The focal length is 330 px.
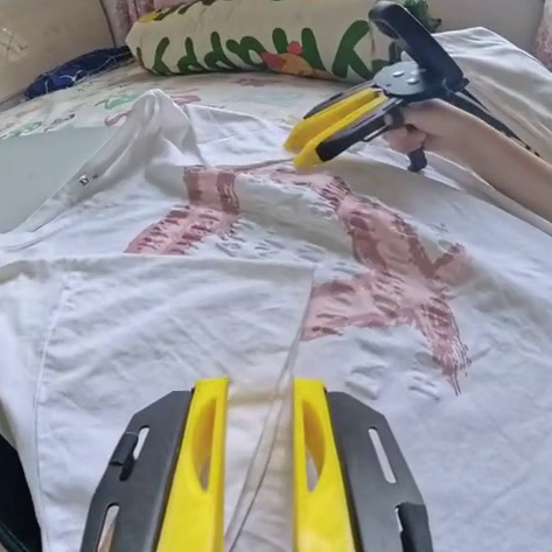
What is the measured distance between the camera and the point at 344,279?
0.248 meters

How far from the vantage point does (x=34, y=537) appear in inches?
4.53

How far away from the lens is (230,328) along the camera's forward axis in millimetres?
223

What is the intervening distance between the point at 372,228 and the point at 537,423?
0.198m

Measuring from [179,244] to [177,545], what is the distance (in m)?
0.269

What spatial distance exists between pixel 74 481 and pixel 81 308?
0.143 meters

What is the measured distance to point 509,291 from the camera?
0.243 metres

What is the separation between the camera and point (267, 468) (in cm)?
14.8

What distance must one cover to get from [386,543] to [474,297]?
0.232m

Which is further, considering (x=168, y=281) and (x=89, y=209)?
(x=89, y=209)

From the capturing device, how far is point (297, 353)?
0.661 feet

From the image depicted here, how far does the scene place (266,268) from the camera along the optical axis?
0.874 ft

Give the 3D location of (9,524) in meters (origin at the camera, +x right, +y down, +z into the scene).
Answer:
(-0.167, 0.137, 0.118)

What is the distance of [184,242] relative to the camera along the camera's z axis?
0.299 m

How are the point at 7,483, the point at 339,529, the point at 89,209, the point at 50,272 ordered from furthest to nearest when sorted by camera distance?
1. the point at 89,209
2. the point at 50,272
3. the point at 7,483
4. the point at 339,529

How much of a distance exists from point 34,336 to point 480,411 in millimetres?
331

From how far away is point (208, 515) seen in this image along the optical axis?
0.191ft

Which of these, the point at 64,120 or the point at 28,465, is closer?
the point at 28,465

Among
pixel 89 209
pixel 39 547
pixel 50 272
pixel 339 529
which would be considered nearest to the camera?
pixel 339 529

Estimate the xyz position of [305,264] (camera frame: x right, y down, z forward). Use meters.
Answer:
(0.023, -0.010, 0.267)

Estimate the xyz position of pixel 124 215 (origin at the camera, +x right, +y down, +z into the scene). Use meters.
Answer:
(-0.161, -0.073, 0.340)

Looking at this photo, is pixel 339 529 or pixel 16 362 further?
pixel 16 362

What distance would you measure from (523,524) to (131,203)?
17.35 inches
